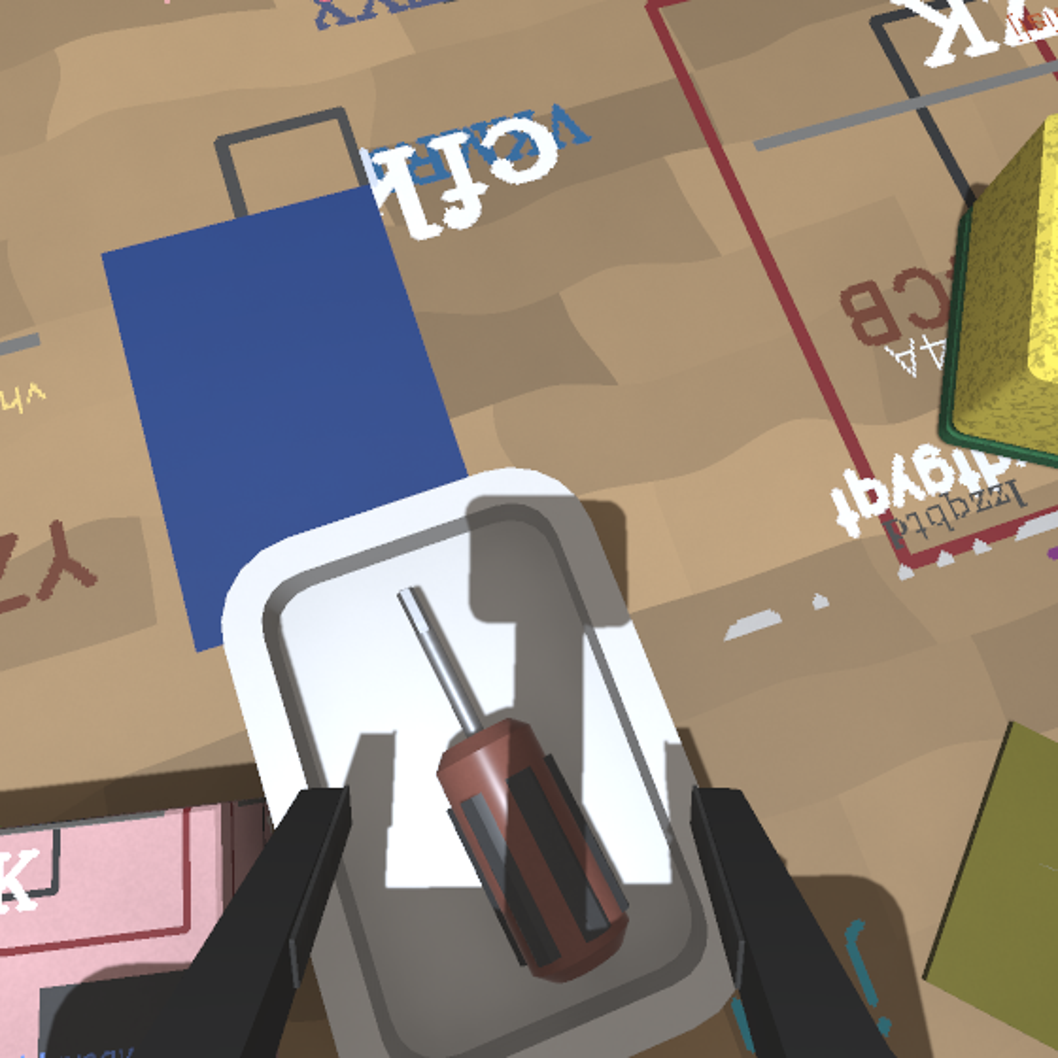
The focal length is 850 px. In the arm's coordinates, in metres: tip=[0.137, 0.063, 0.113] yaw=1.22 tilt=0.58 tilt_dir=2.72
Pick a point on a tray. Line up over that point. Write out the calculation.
Tray: at (390, 732)
Going straight down, the gripper lands at: (517, 798)
Error right in the picture ≈ -0.026 m
Error up in the picture ≈ 0.012 m
Picture right, in the arm's axes = (cos(yaw), sin(yaw)) = (cos(1.22), sin(1.22)) = (0.344, 0.939)
Picture up, in the arm's axes = (-sin(yaw), cos(yaw)) = (-0.939, 0.344)
Move = error right × picture right + error up × picture up = -0.026 × (0.344, 0.939) + 0.012 × (-0.939, 0.344) = (-0.020, -0.020) m
Goal = tip + move = (0.137, 0.063) + (-0.020, -0.020) = (0.117, 0.043) m
Distance to move = √((-0.020)² + (-0.020)²) = 0.028 m
Lined up already (within 0.02 m)? 0.028 ≥ 0.02, so no
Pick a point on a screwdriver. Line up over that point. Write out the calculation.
Screwdriver: at (524, 836)
Going straight down, the gripper lands at: (517, 798)
Error right in the picture ≈ 0.001 m
Error up in the picture ≈ -0.007 m
Picture right, in the arm's axes = (cos(yaw), sin(yaw)) = (cos(1.22), sin(1.22)) = (0.344, 0.939)
Picture up, in the arm's axes = (-sin(yaw), cos(yaw)) = (-0.939, 0.344)
Move = error right × picture right + error up × picture up = 0.001 × (0.344, 0.939) + (-0.007) × (-0.939, 0.344) = (0.007, -0.001) m
Goal = tip + move = (0.137, 0.063) + (0.007, -0.001) = (0.144, 0.062) m
Distance to move = √(0.007² + (-0.001)²) = 0.007 m
Lined up already (within 0.02 m)? 0.007 < 0.02, so yes
